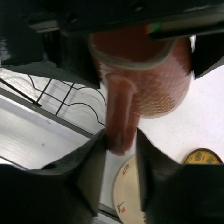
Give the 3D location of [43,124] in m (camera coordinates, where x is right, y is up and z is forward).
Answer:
(-0.124, -0.023, 0.342)

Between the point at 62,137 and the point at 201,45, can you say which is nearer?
the point at 201,45

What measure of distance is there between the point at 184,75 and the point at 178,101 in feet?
0.088

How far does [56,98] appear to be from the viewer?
0.357 meters

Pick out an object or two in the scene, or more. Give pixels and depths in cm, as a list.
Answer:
- cream plate (126,191): 36.0 cm

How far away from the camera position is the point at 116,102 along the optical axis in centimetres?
11.3

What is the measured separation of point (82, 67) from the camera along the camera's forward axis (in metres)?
0.114

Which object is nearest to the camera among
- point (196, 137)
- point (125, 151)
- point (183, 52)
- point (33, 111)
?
point (183, 52)

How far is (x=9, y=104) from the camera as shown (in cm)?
33.0

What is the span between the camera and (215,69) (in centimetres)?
52.7

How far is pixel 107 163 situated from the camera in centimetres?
36.4

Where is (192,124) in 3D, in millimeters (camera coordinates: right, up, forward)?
(208, -32, 457)

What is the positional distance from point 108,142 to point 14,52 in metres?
0.079

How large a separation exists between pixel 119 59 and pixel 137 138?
52 millimetres

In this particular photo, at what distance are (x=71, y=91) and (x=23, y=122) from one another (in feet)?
0.333

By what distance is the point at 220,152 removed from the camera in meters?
0.471

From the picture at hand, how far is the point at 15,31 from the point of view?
0.081m

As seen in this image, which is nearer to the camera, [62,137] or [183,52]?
[183,52]
